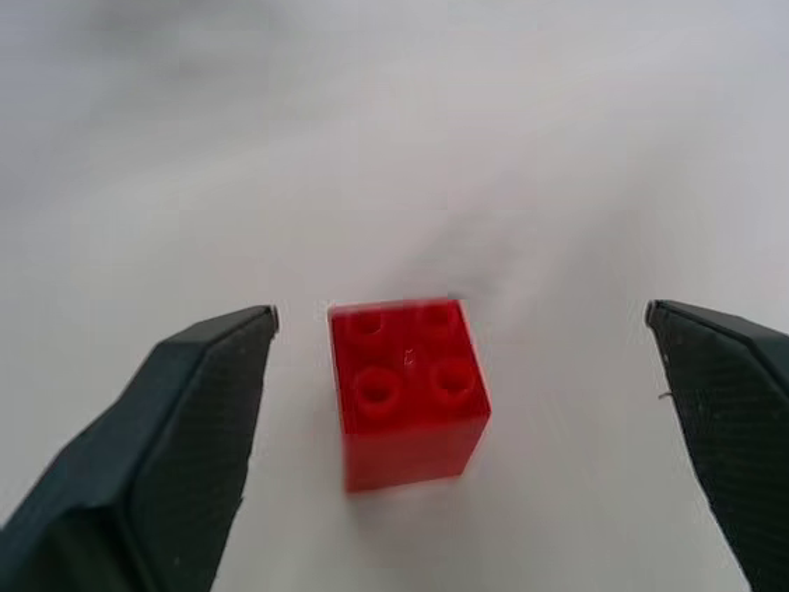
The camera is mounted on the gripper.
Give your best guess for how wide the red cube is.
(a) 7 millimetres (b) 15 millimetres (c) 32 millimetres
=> c
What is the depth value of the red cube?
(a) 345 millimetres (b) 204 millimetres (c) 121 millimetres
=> c
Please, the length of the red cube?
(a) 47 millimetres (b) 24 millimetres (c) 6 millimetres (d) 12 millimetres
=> a
